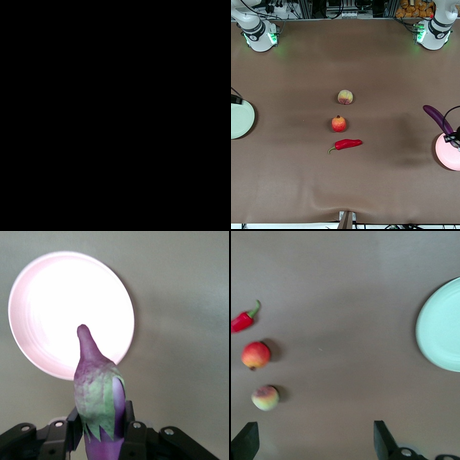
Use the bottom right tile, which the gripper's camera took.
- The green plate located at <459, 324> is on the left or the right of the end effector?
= right
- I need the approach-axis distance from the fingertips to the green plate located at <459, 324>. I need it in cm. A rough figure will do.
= 29
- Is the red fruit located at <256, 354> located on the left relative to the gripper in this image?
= Yes.
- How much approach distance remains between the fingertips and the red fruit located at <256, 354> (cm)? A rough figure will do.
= 39
